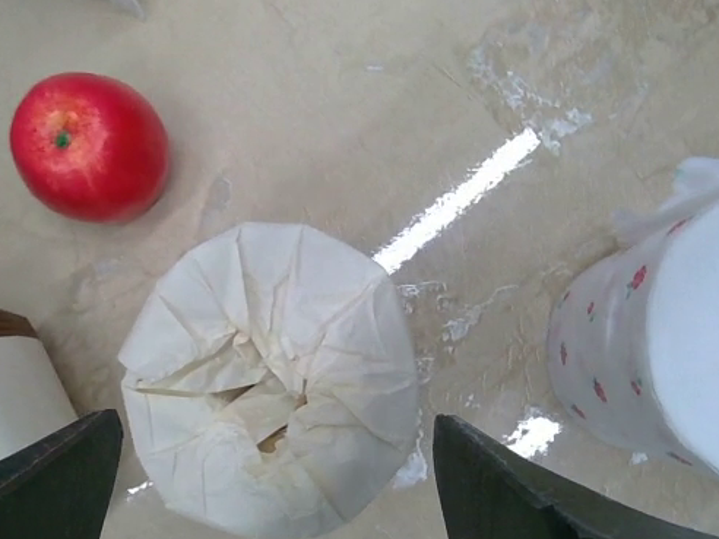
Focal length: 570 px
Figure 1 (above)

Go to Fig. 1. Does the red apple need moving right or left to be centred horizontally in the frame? Right
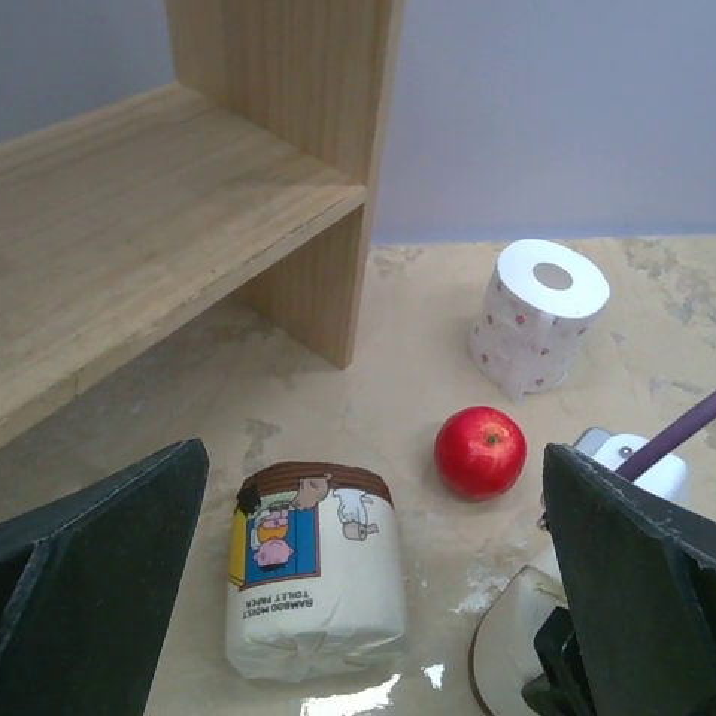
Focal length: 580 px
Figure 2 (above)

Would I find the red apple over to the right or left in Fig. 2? Right
